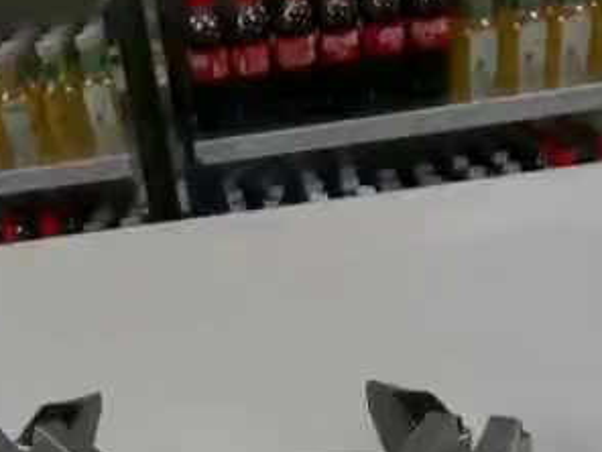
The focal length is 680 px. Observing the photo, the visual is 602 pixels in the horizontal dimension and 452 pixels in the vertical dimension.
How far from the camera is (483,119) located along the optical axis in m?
1.136

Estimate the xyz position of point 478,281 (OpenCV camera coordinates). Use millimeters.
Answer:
(122, 39, 484)

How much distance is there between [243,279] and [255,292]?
0.023 m

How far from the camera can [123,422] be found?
36.9cm

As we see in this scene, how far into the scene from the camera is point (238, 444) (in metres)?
0.345

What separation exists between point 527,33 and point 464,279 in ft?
2.417

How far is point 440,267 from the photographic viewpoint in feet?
1.668

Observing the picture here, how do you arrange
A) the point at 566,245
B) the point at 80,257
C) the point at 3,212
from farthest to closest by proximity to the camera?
1. the point at 3,212
2. the point at 80,257
3. the point at 566,245

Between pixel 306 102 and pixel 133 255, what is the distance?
0.615 meters

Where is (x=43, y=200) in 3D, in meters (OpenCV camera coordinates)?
(-0.498, -0.050, 1.260)

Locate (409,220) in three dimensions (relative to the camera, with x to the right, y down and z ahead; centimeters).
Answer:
(9.0, -0.4, 58.6)

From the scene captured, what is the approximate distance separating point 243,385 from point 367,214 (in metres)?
0.255

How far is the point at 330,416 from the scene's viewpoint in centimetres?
36.2

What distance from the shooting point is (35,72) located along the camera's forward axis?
43.35 inches

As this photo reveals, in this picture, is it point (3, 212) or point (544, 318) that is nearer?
point (544, 318)

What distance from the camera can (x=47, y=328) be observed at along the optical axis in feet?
1.550

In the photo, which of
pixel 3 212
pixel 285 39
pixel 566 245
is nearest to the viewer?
pixel 566 245

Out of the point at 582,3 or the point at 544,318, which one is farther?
the point at 582,3

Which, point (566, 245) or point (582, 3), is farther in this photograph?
point (582, 3)

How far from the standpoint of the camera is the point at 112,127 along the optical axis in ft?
3.592

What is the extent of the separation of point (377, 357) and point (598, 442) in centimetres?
12.6

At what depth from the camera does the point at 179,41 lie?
42.32 inches

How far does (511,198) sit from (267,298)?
251mm
